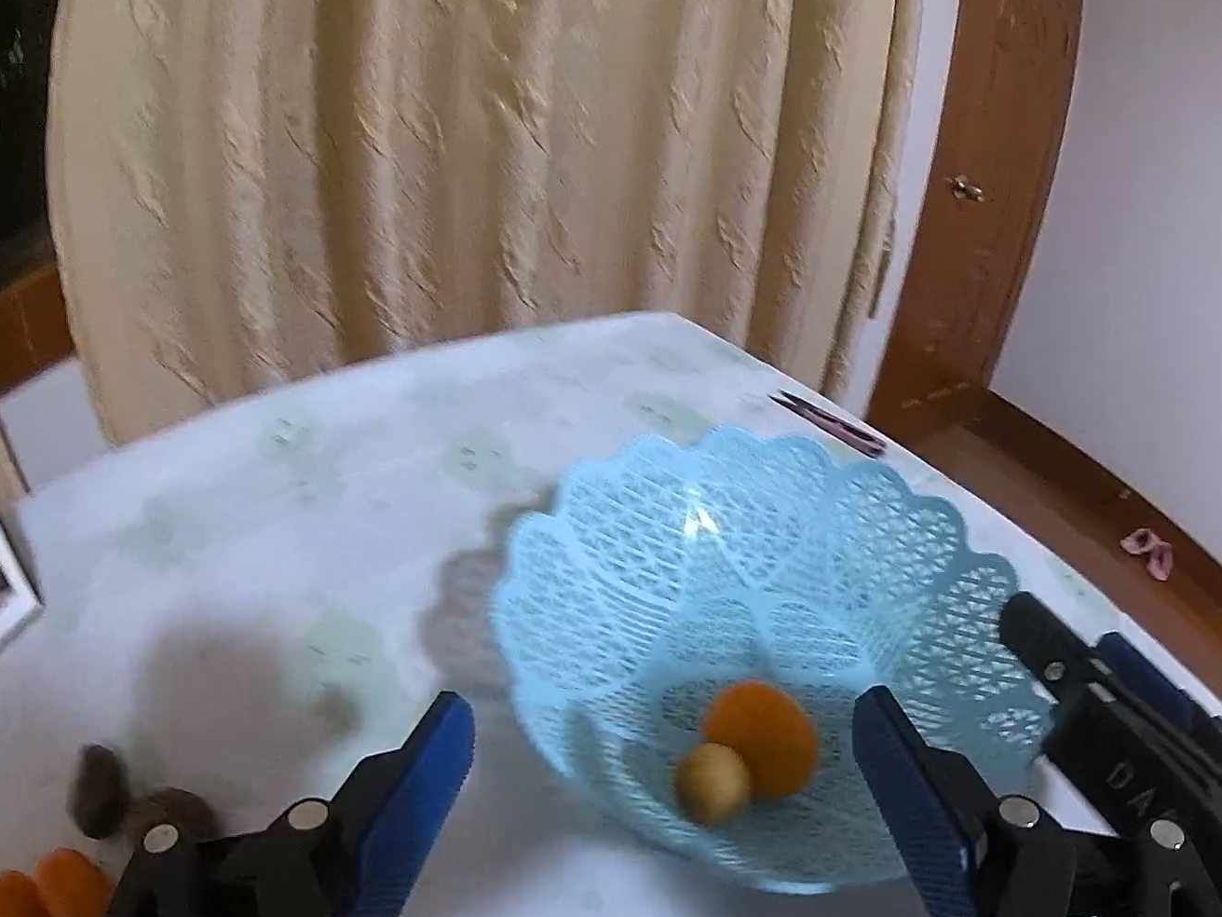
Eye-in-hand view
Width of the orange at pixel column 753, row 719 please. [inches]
1.0 in
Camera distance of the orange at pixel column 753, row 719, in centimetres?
18.8 cm
